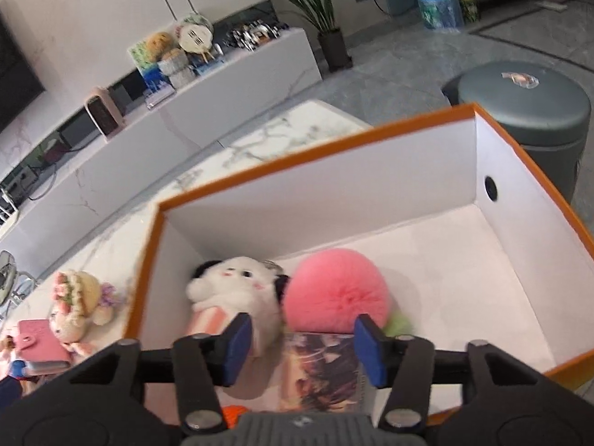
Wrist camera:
1. Tell me the width of the fluffy pink pom-pom in the real world. In millimeters, please. Just the number.
75
2. Need to know the nearer one: the pink pouch @ <36, 345> or the fluffy pink pom-pom.
fluffy pink pom-pom
3. how far is it the pink pouch @ <36, 345> to the fluffy pink pom-pom @ <336, 286>
In millimeters, please. Just the number.
420
